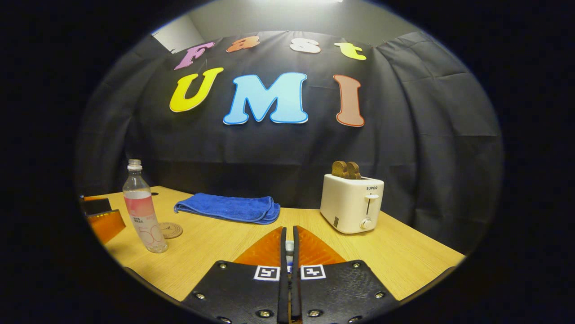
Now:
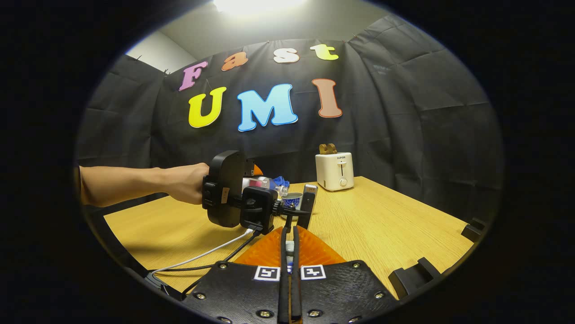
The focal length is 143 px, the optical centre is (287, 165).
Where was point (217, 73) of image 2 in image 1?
[220, 54]
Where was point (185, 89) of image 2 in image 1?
[180, 68]
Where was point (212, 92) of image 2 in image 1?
[205, 73]
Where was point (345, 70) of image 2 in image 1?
[372, 74]
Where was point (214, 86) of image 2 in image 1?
[211, 66]
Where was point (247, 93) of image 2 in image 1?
[247, 77]
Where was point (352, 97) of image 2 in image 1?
[378, 106]
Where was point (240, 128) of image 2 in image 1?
[225, 120]
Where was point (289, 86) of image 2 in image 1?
[303, 76]
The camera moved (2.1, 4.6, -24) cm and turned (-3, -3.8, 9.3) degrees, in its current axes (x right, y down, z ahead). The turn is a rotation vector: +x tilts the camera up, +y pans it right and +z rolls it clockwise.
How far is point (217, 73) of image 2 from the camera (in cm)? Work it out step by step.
Same point in image 1: (220, 54)
Lens distortion: too large to triangulate
Estimated depth ≈ 79.0 cm
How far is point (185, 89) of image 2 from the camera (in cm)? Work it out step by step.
Same point in image 1: (180, 68)
Lens distortion: too large to triangulate
Estimated depth ≈ 78.0 cm
